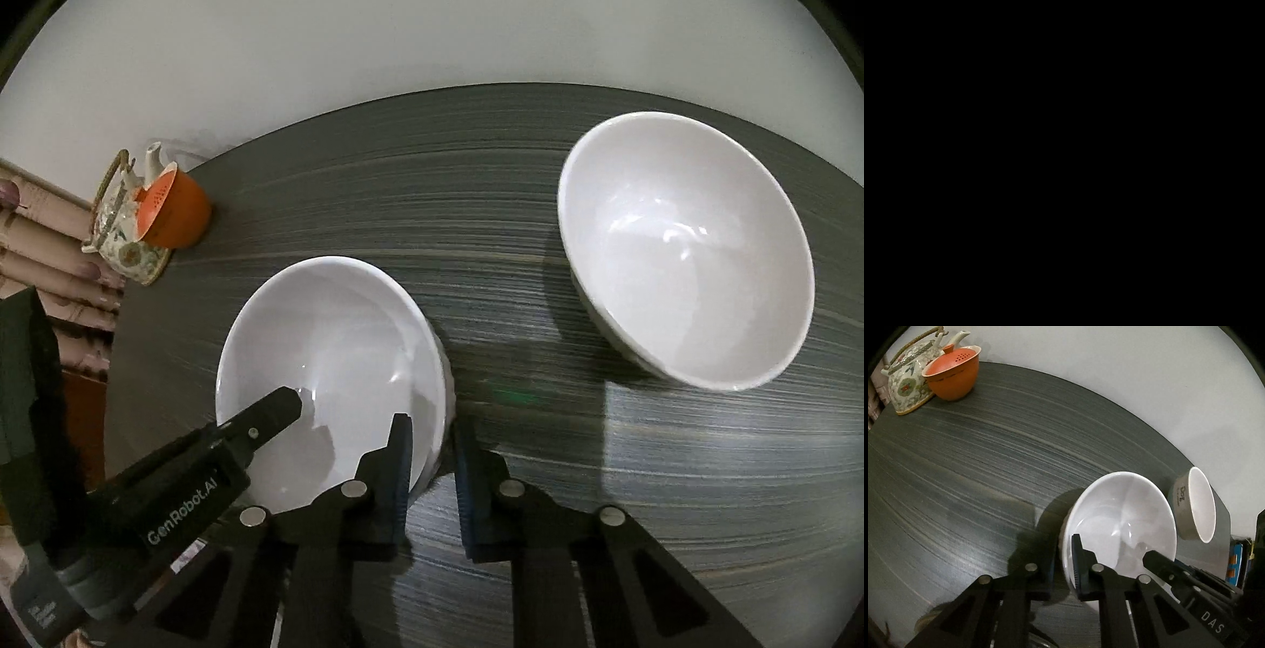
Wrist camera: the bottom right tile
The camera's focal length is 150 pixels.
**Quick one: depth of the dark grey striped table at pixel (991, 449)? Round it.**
Around 14cm

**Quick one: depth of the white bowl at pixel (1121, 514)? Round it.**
Around 16cm

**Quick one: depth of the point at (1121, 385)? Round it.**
Around 18cm

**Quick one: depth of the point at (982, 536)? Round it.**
Around 12cm

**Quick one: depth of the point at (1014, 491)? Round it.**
Around 14cm

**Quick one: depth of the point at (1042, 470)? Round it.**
Around 15cm

